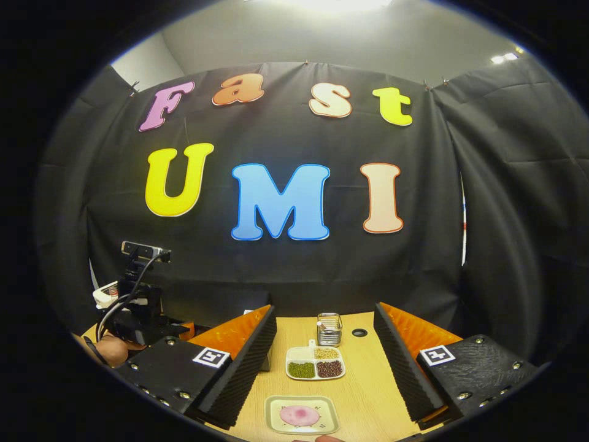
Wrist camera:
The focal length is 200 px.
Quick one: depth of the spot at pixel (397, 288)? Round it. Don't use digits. Twenty-seven inches.
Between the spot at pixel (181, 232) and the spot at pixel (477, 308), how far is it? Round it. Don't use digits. Forty-nine inches.
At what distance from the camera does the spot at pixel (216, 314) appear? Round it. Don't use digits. Sixteen inches.
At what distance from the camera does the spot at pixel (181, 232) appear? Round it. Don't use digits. Twenty-six inches.
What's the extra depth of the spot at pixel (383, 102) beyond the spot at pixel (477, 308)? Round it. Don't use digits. Nine inches.
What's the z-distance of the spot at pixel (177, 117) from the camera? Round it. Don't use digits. Twenty-five inches.
